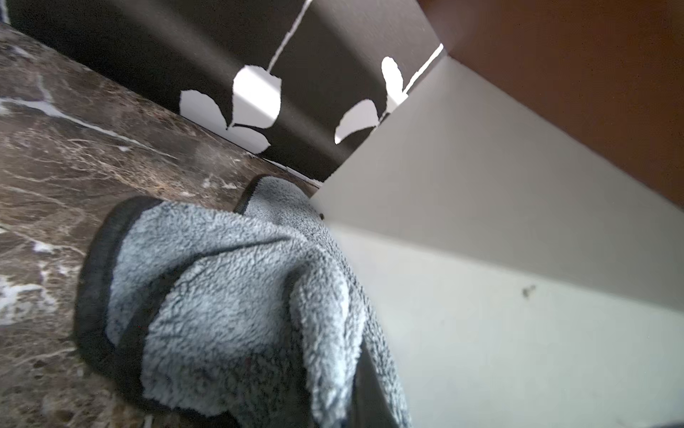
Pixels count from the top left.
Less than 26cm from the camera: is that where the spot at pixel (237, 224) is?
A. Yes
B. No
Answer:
A
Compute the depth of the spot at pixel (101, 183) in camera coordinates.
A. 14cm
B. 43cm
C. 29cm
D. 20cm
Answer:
D
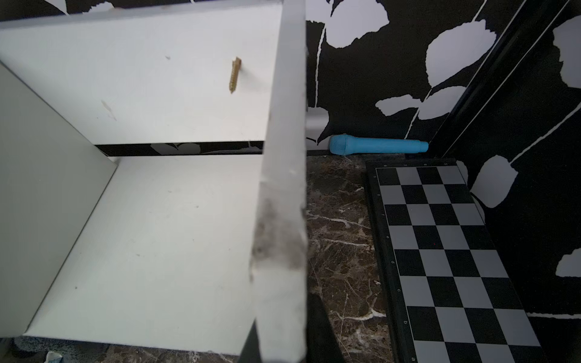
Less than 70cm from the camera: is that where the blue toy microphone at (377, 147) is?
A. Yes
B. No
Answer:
A
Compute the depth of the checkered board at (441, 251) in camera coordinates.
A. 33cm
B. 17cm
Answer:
A
